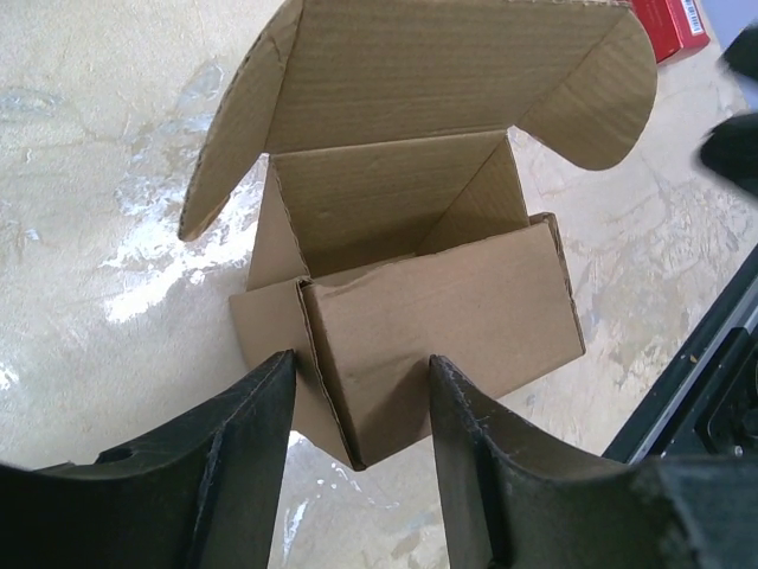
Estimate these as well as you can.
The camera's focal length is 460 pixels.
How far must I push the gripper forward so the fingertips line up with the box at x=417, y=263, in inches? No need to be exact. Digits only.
1
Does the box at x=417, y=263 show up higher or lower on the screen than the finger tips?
higher
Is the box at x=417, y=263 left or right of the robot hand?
right
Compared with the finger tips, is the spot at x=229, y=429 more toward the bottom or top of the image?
bottom
